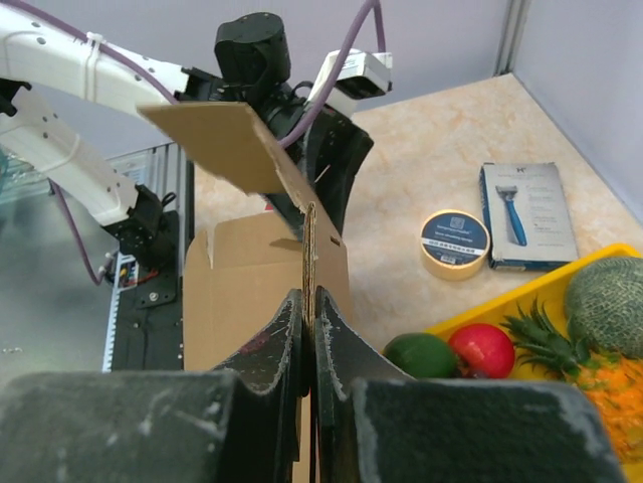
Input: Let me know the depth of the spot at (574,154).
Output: Approximately 27.0 in
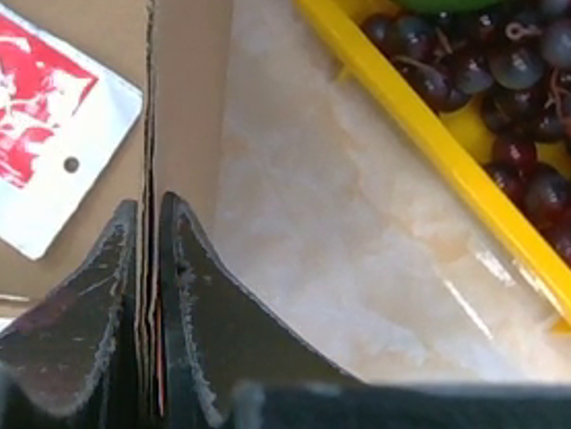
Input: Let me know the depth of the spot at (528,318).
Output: Approximately 15.9 in
